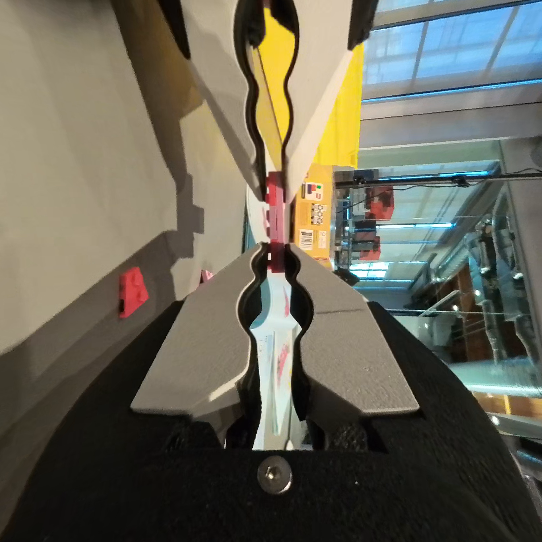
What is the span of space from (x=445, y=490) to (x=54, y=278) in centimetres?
11.5

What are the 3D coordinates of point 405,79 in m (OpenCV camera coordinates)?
(1.381, -1.971, 2.989)

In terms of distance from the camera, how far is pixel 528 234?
2.721 metres

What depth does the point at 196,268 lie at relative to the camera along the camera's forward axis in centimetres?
18.2

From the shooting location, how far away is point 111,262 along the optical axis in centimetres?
11.8

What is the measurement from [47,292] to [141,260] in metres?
0.044

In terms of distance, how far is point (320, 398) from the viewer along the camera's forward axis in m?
0.069

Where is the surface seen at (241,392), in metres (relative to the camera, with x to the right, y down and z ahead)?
(-0.007, 0.029, 0.070)

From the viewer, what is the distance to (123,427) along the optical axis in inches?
2.43

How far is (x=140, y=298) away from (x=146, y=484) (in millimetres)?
89

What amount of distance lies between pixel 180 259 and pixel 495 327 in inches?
193.00

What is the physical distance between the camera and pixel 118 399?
67 millimetres

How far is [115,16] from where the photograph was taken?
0.118m

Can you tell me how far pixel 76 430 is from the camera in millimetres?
61

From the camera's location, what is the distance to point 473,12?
240.7cm

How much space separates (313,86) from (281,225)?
0.188 feet

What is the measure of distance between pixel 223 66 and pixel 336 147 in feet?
0.989

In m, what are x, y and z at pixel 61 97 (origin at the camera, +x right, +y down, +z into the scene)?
(-0.069, -0.057, 0.097)
